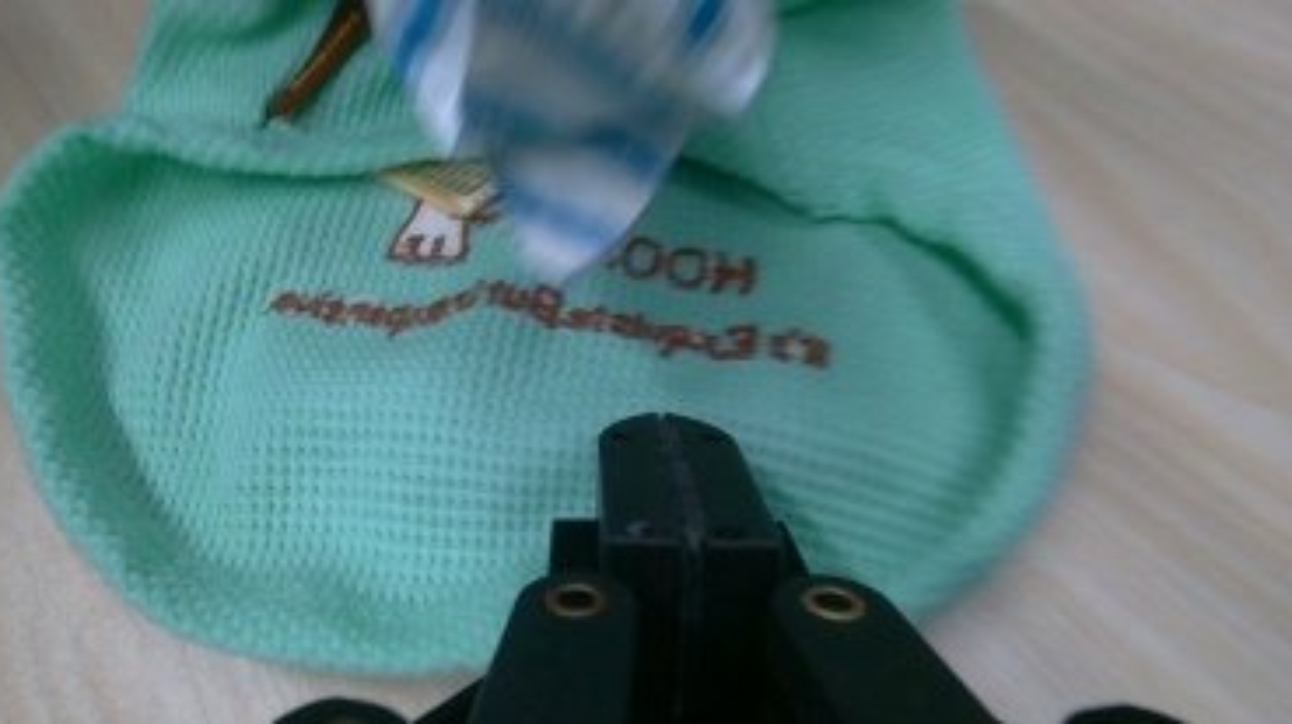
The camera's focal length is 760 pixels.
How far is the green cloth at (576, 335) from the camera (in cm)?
13.0
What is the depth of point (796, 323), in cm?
13.0
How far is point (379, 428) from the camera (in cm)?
12.1
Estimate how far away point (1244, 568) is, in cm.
10.9
